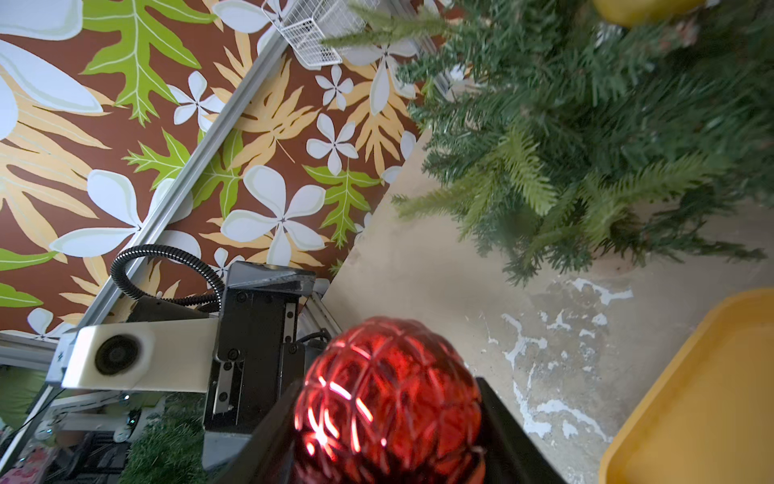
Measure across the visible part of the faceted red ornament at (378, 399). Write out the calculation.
True size ≈ 4.9 cm
Edge pixels: (297, 400), (480, 399)
Size in pixels = √((480 - 297)² + (400 - 399)²) = 183 px
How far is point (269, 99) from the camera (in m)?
0.610
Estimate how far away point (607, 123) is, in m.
0.186
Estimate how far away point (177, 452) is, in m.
0.651
